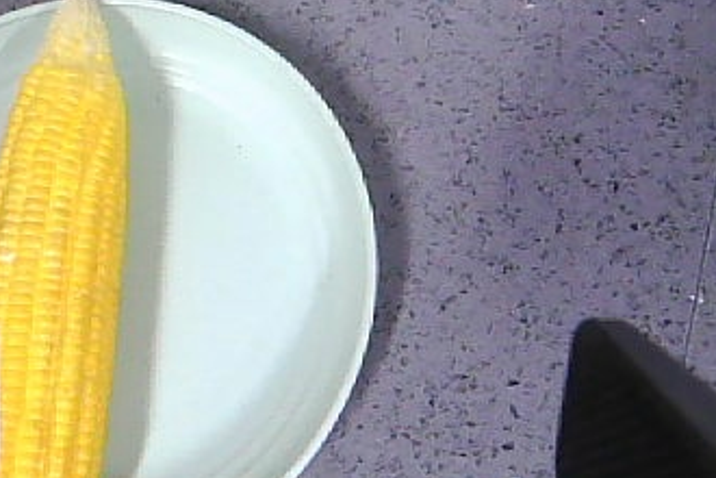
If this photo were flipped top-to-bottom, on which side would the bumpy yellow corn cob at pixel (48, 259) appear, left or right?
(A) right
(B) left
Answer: B
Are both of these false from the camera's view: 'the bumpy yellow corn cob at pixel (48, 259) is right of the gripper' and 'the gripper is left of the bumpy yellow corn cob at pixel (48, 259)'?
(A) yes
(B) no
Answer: A
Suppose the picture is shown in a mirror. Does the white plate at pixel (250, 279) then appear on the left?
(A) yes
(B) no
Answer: B
